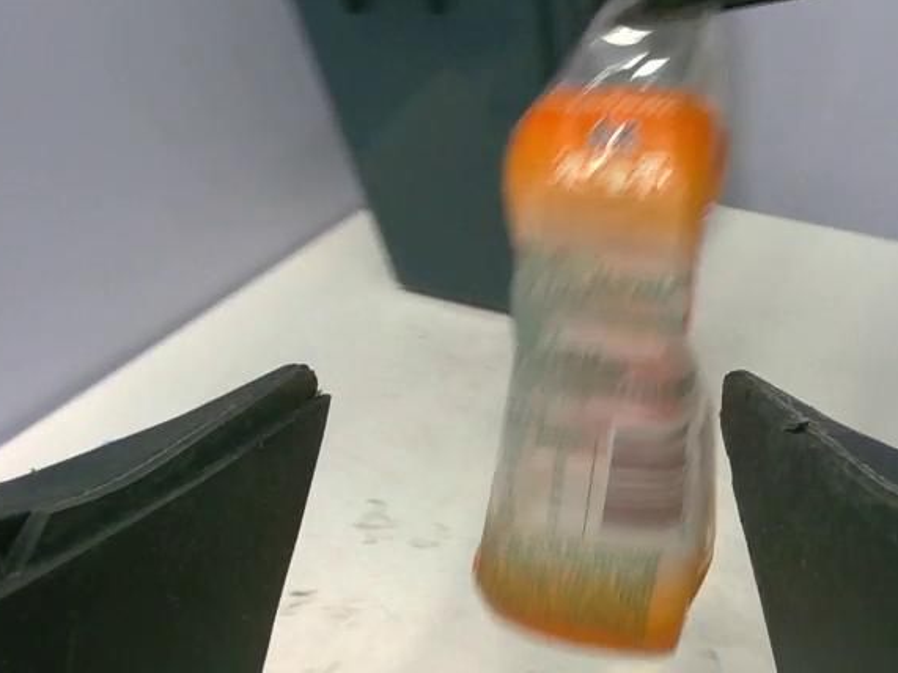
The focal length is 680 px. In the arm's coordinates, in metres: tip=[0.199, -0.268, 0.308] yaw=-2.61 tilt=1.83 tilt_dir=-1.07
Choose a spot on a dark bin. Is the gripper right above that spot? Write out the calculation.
Dark bin: at (439, 3)
Spot straight below the gripper: (517, 381)
Error right in the image: about -0.068 m
Error up in the image: about 0.387 m
Image right, in the arm's axes = (cos(yaw), sin(yaw)) = (cos(-2.61), sin(-2.61)) = (-0.862, -0.507)
Image up, in the arm's axes = (-sin(yaw), cos(yaw)) = (0.507, -0.862)
Move = error right * image right + error up * image up = -0.068 * (-0.862, -0.507) + 0.387 * (0.507, -0.862) = (0.255, -0.299) m
New position = tip + move = (0.199, -0.268) + (0.255, -0.299) = (0.454, -0.567) m
Length of the move = sqrt(0.255^2 + (-0.299)^2) = 0.393 m
Lined up (within 0.02 m)? 0.393 >= 0.02, so no
